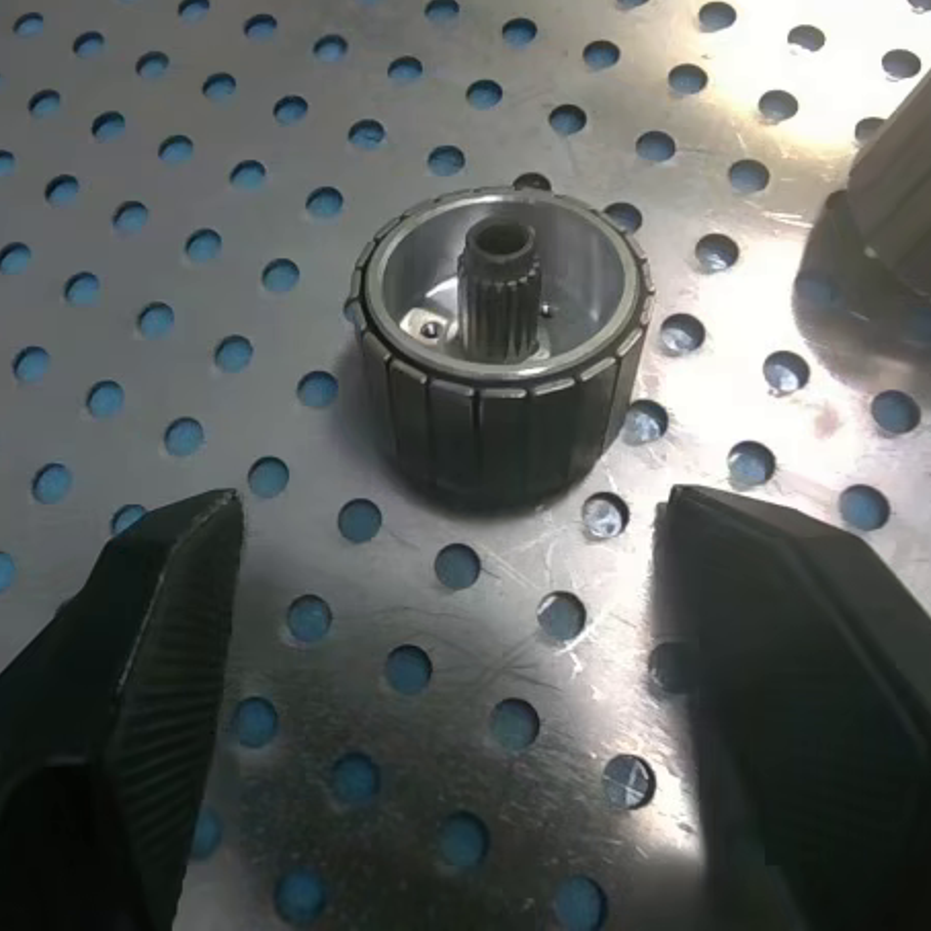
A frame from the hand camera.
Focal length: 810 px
Could you tell me the width of the metal roller at 501,300, in centimetres?
3.4
